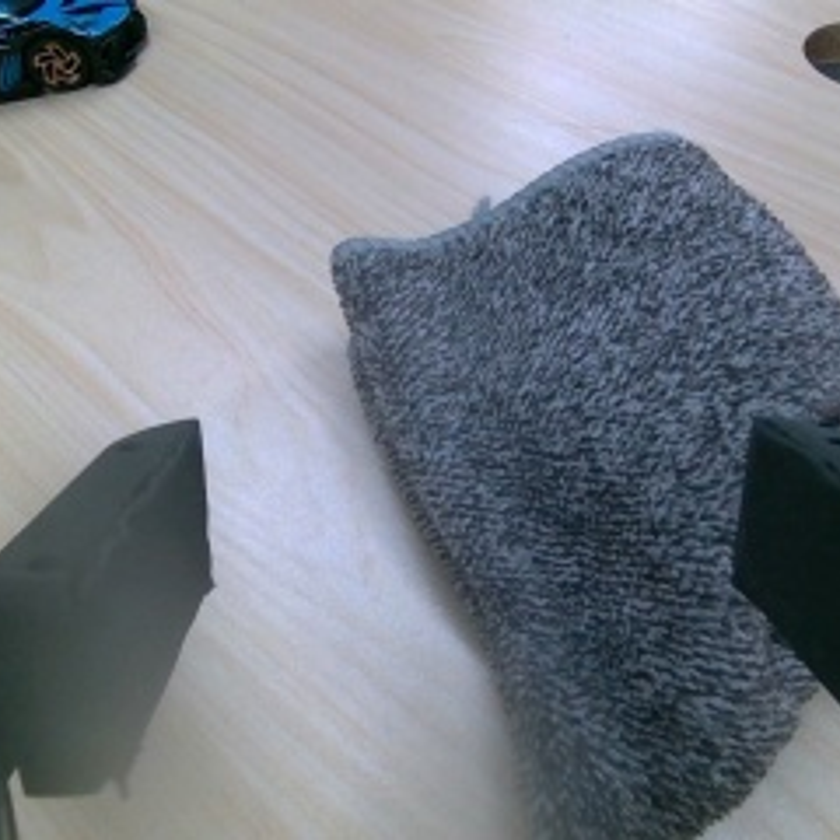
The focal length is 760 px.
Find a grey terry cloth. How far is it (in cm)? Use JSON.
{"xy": [582, 334], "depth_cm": 16.0}
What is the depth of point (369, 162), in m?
0.261
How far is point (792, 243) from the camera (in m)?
0.165
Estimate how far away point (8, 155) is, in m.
0.273
